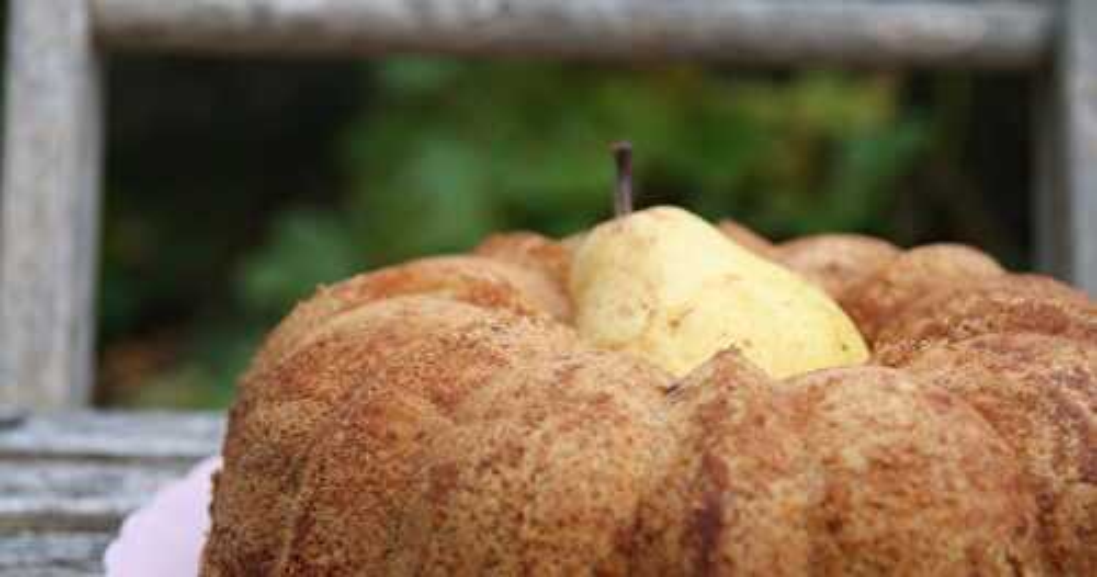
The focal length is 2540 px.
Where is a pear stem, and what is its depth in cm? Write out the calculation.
Pixel: (624, 178)
Edge pixels: (624, 141), (624, 216)
Size in pixels = 216 − 141 = 75 px
Actual size ≈ 1.9 cm
Depth = focal length × actual size ÷ size in pixels = 2540 × 1.9 ÷ 75 = 64.3 cm
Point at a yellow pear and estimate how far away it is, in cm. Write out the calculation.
Pixel: (700, 299)
Edge pixels: (573, 262), (867, 349)
Size in pixels = √((867 − 573)² + (349 − 262)²) = 307 px
Actual size ≈ 7.1 cm
Depth = focal length × actual size ÷ size in pixels = 2540 × 7.1 ÷ 307 = 58.7 cm
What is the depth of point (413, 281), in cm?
62.3
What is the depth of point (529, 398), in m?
0.53
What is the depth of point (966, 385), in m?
0.54
